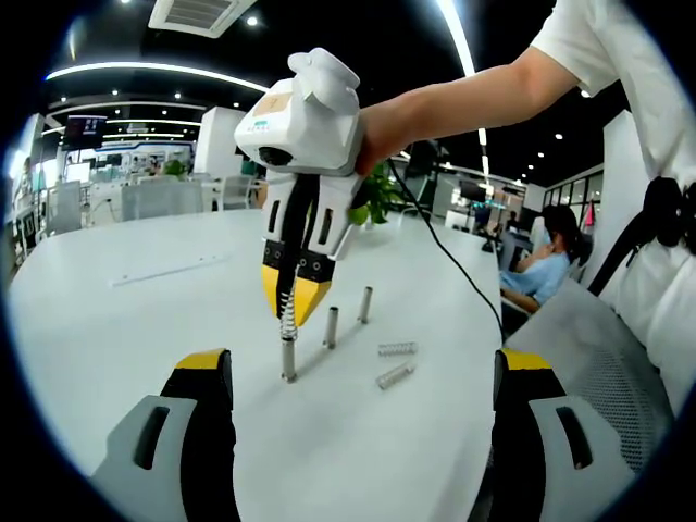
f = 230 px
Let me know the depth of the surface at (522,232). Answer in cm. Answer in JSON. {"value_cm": 277.1}
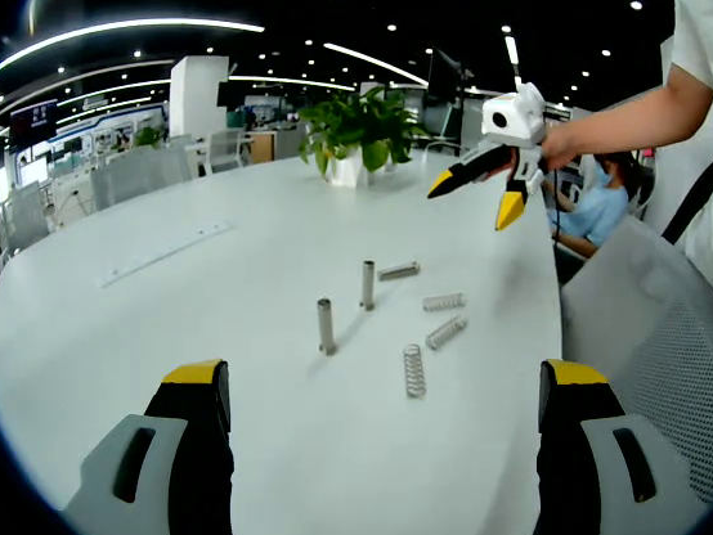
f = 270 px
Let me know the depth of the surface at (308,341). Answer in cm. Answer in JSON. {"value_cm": 26.0}
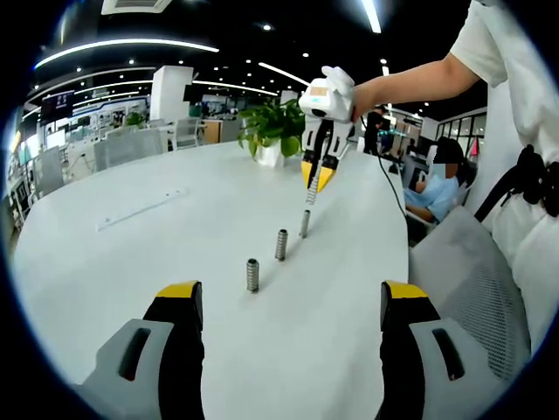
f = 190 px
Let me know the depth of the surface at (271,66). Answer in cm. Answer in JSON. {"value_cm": 443.1}
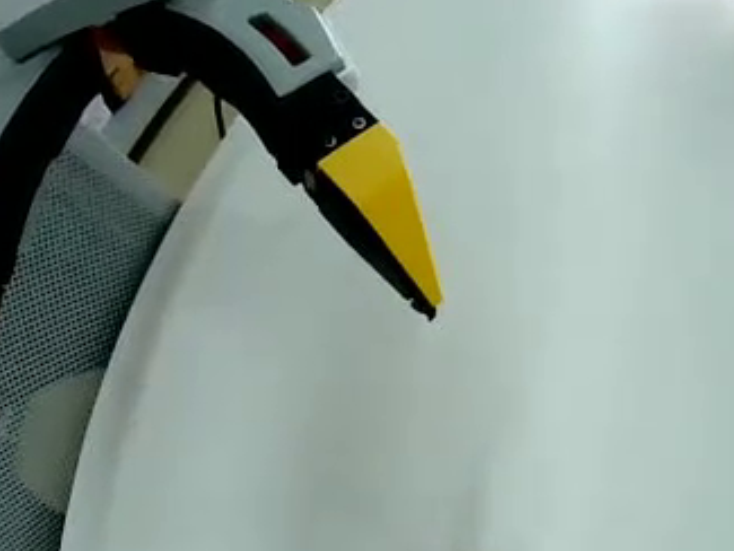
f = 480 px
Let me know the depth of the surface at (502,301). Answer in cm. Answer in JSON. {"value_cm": 22.5}
